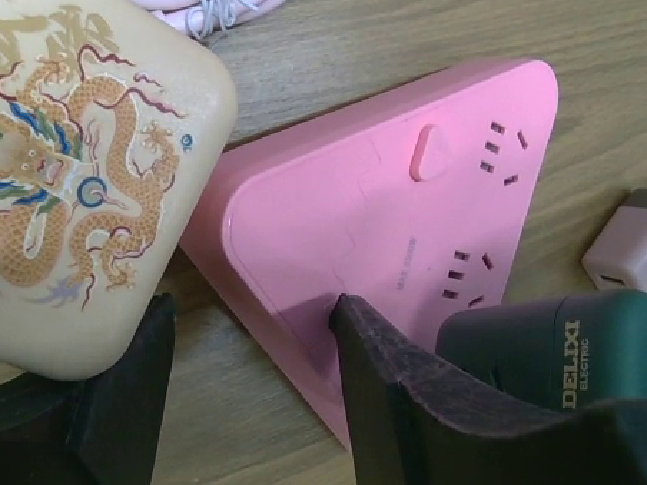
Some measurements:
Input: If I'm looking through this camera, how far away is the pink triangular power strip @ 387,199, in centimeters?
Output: Approx. 15.4 centimetres.
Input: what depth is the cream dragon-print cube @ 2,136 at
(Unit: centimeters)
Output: Approx. 6.8 centimetres.
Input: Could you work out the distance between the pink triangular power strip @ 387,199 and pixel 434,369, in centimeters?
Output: Approx. 6.8 centimetres.
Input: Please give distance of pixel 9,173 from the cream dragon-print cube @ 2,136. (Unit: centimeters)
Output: Approx. 0.5 centimetres.
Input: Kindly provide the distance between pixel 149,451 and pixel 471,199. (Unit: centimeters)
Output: Approx. 11.6 centimetres.
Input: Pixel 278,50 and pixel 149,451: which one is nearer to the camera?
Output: Pixel 149,451.
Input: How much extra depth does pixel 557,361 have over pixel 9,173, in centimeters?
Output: Approx. 4.8 centimetres.
